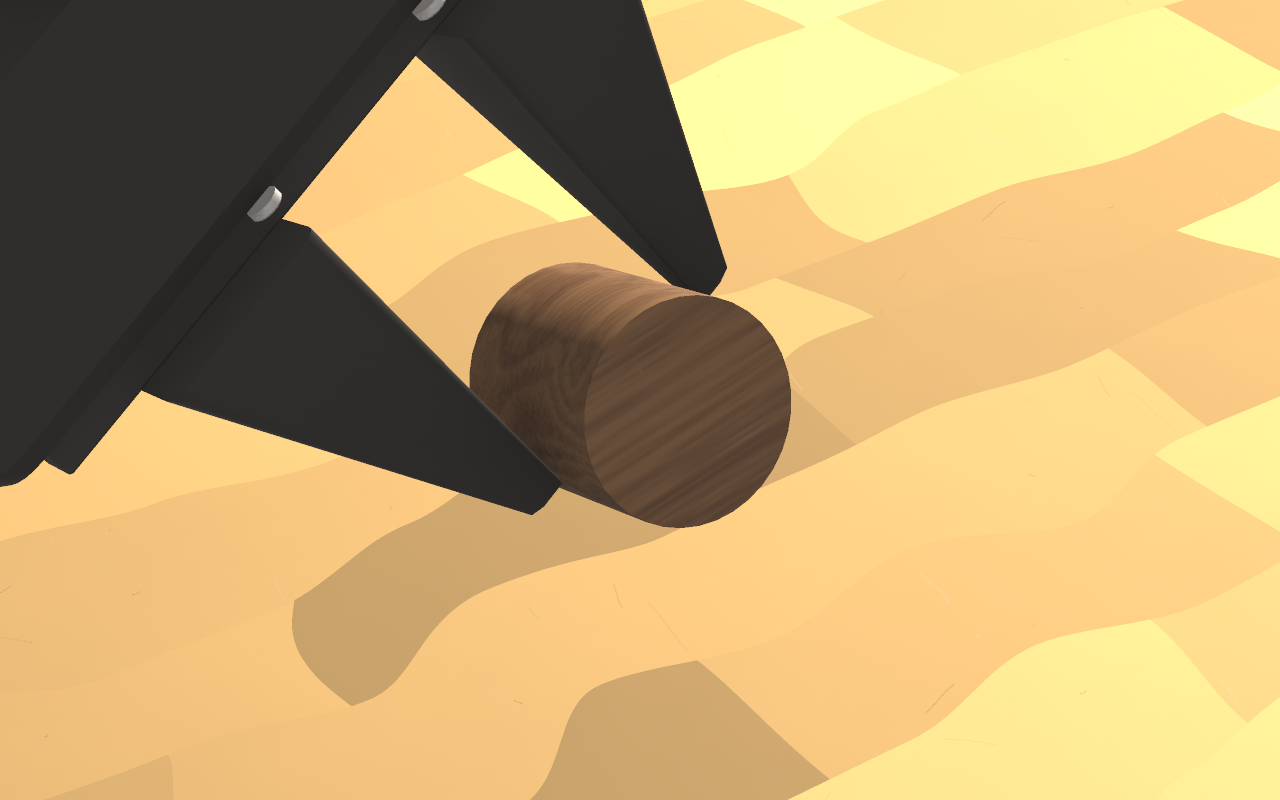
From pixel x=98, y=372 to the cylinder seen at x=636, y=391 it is three inches.
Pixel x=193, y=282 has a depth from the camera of eighteen inches.
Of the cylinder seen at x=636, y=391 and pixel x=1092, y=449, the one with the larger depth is pixel x=1092, y=449.
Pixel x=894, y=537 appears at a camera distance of forty-three inches.
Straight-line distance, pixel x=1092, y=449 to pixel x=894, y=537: three inches.
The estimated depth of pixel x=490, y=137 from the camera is fifty-one inches.
